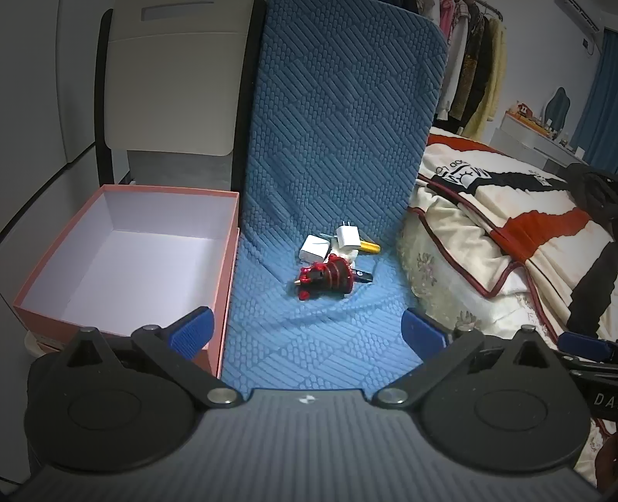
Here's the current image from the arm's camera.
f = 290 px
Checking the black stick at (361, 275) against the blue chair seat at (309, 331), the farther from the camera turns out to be the black stick.
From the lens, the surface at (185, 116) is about 0.503 m away.
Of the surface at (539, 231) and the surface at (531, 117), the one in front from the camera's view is the surface at (539, 231).
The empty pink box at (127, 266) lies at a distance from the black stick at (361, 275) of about 0.473 m.
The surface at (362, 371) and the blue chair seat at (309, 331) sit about 0.110 m from each other.
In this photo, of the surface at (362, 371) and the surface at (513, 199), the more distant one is the surface at (513, 199).
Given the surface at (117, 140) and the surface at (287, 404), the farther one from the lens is the surface at (117, 140).
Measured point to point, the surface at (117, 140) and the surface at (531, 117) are 3.337 m apart.
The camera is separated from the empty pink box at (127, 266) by 0.503 m.
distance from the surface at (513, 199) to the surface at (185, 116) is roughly 0.721 m
